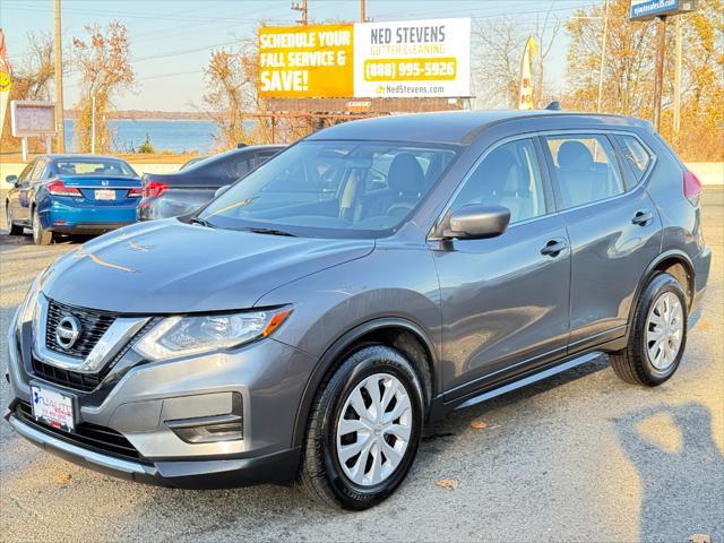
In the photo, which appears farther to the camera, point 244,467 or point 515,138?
point 515,138

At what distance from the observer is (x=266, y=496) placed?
13.7 feet

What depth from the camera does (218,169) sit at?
35.5ft

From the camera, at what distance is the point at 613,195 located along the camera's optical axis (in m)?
5.56

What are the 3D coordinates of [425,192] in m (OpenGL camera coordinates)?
(0.33, 0.40, -4.52)

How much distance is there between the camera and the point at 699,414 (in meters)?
5.39

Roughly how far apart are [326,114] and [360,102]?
7.47 feet

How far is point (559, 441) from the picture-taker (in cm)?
492

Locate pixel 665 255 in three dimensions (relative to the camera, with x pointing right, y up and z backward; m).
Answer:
(2.02, 0.11, -5.82)

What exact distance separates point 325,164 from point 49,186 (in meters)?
9.66

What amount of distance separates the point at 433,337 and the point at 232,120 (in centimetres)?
5112

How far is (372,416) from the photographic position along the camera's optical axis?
13.0 ft

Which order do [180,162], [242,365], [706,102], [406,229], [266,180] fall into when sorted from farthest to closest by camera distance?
[706,102] > [180,162] > [266,180] > [406,229] > [242,365]

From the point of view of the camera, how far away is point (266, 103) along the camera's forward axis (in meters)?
43.8

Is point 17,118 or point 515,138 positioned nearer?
point 515,138

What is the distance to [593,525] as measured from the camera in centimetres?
386

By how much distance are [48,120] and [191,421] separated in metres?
44.1

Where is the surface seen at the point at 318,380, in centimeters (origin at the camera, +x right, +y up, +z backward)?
(-18, -46, -371)

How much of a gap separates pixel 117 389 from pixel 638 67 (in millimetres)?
55107

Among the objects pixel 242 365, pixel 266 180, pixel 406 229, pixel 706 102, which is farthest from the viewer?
pixel 706 102

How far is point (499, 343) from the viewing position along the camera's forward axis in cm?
462

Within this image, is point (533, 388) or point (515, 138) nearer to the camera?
point (515, 138)

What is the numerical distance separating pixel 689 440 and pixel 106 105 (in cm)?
5372
